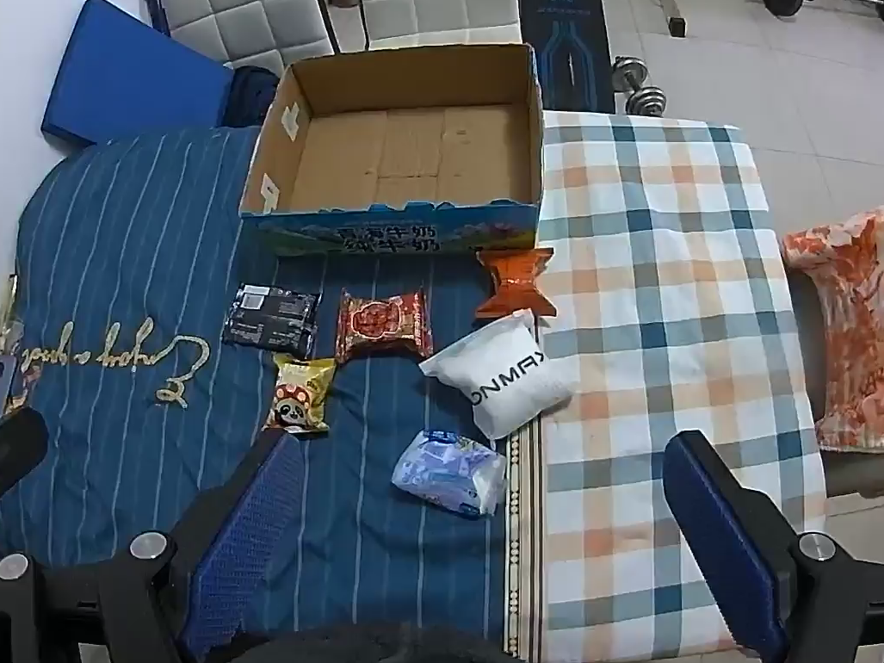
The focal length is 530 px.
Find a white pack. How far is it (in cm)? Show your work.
Position in the image: (501, 367)
Edges: (471, 333), (524, 422)
Size in pixels = √((524 - 471)² + (422 - 333)²) = 104 px
Physical size ≈ 10.4 cm
Depth = focal length · physical size / size in pixels = 530 · 10.4 / 104 = 53.0 cm
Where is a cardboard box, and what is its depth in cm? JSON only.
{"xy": [415, 149], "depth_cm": 69.5}
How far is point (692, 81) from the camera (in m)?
1.699
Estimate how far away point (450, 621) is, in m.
0.454
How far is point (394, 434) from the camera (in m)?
0.544
